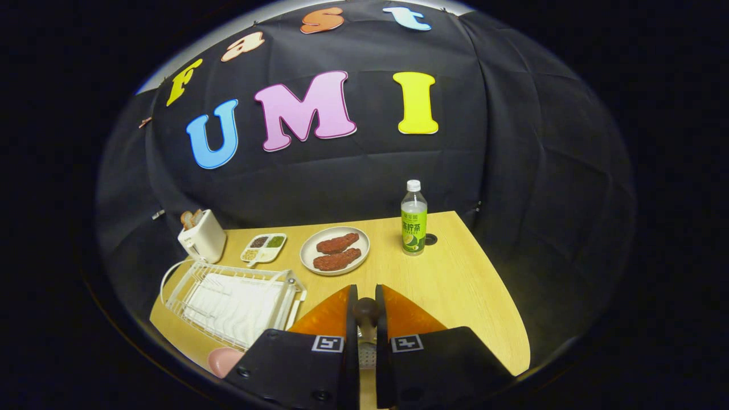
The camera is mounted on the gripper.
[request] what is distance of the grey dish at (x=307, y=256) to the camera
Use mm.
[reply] Approx. 485 millimetres.
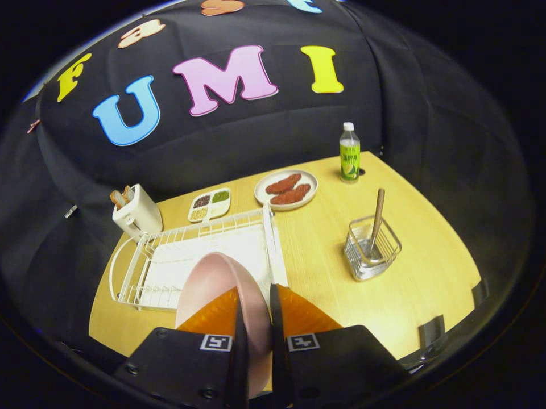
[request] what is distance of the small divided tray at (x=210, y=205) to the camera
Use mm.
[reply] Approx. 598 millimetres.
